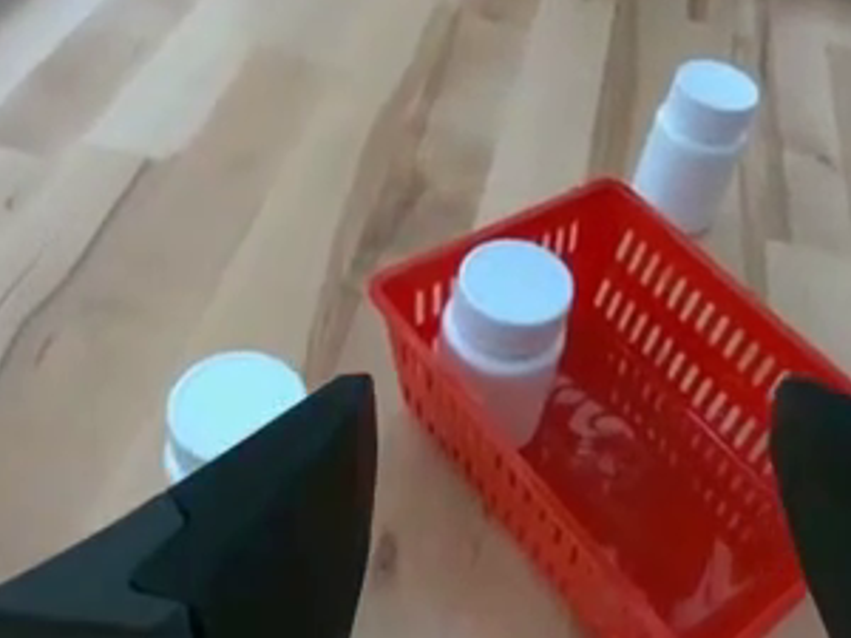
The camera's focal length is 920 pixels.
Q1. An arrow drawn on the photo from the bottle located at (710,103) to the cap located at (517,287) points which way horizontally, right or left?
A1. left

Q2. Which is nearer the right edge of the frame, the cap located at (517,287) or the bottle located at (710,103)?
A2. the bottle

